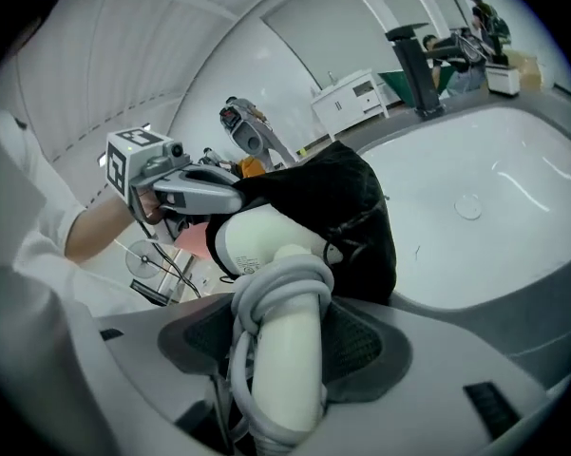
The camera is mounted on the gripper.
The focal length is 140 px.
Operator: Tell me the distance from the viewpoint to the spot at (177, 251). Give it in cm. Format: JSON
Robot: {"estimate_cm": 337.7}
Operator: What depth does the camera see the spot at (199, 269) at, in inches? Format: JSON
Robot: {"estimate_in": 108.8}
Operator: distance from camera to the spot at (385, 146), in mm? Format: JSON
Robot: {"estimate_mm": 227}
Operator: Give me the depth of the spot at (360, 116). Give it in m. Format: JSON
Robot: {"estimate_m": 1.638}
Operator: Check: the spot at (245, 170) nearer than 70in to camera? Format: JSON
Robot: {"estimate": false}
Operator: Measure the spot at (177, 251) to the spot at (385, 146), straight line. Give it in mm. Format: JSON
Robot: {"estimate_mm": 4541}
